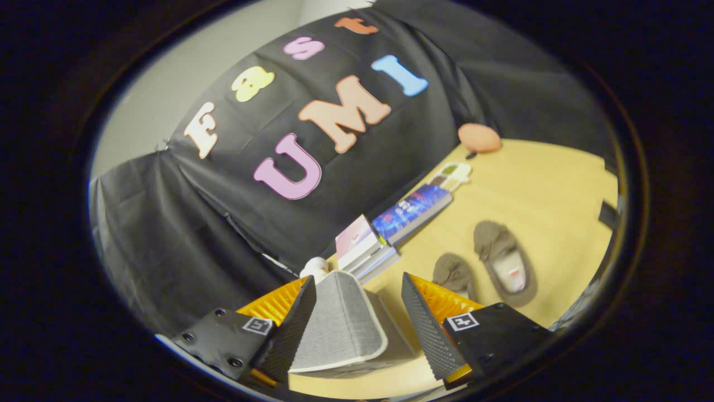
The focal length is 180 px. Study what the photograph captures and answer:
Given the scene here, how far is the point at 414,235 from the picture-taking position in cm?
56.5

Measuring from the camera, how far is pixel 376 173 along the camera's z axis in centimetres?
88.3

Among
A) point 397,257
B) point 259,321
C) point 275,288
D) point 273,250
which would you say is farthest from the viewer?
point 273,250

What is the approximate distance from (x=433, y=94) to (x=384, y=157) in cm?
51.2

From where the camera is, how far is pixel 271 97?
676 millimetres

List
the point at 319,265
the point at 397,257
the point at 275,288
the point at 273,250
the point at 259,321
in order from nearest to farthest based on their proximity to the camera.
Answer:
the point at 259,321 → the point at 397,257 → the point at 319,265 → the point at 275,288 → the point at 273,250

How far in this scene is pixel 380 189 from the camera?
0.916 metres

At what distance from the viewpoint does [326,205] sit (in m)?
0.915

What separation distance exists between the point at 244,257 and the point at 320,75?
1.121 meters

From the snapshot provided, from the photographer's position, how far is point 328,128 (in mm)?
776

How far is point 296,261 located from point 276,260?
12.0cm

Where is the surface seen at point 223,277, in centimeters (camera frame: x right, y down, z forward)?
(-60.3, 34.8, 57.6)

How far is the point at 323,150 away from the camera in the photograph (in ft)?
2.666

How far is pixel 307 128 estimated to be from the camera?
2.503 ft

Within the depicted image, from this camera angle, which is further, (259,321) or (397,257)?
(397,257)

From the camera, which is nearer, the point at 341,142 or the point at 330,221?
the point at 341,142

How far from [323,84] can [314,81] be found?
0.050 metres

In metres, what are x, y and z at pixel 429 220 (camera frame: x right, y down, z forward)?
(0.212, 0.044, 0.543)

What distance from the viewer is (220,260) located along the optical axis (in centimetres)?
62.0

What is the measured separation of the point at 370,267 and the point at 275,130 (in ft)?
2.653

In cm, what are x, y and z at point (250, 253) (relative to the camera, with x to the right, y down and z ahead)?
(-59.2, 27.5, 82.8)

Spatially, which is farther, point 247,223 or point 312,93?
point 247,223

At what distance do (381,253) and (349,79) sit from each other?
0.906 metres
